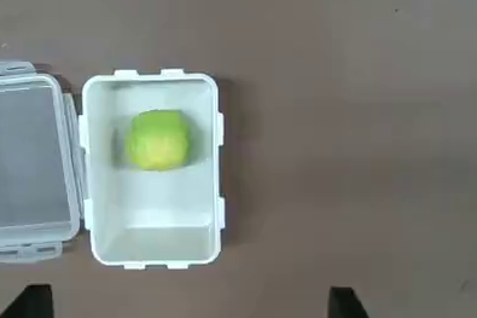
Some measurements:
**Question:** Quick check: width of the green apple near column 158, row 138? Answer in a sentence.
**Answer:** I'd put it at 74 millimetres.

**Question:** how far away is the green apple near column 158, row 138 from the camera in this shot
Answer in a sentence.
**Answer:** I'd say 528 millimetres.

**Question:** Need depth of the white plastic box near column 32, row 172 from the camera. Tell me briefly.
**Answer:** 636 millimetres.

